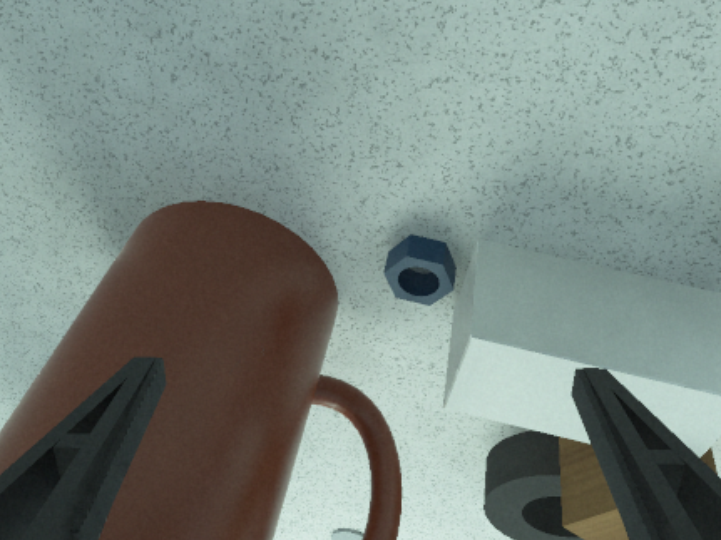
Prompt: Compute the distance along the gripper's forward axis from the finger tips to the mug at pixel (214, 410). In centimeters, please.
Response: Roughly 5.8 cm.

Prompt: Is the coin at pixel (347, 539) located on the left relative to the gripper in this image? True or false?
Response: true

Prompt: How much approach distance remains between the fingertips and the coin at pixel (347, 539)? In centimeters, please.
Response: Approx. 18.0 cm.

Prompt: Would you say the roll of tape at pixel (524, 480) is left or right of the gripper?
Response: For the roll of tape at pixel (524, 480), it's right.

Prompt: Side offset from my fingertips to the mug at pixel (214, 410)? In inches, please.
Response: Roughly 1.5 in left for the mug at pixel (214, 410).

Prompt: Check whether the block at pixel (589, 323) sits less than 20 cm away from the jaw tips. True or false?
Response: true

